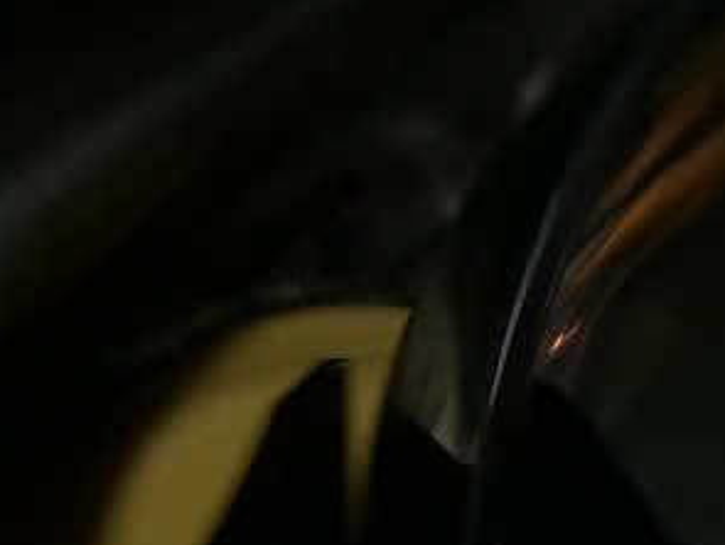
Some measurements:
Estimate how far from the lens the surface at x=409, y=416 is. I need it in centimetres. 8.7 cm
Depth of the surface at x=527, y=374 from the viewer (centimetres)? 8.6 cm
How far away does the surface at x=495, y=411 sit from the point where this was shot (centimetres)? 8.4 cm
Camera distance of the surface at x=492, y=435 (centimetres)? 8.2 cm
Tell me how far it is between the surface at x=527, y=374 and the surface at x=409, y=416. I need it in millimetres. 11 mm
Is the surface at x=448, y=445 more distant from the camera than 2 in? Yes
